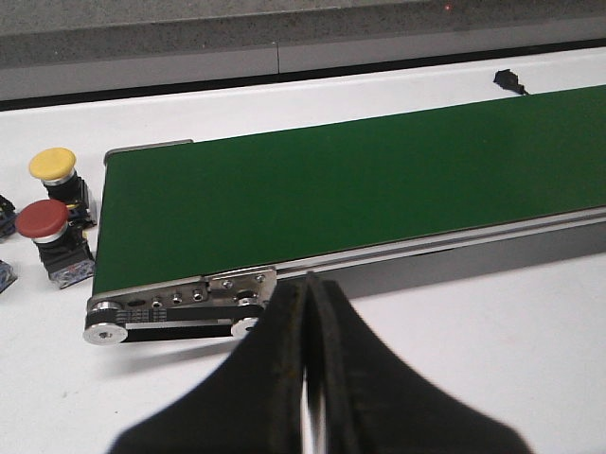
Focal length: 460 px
more remote of the point at [102, 154] and the point at [356, 159]	The point at [102, 154]
the point at [65, 267] depth estimate	39 cm
viewer distance to the point at [463, 425]	6 cm
measured distance the point at [502, 216] to the point at [65, 267]	36 cm
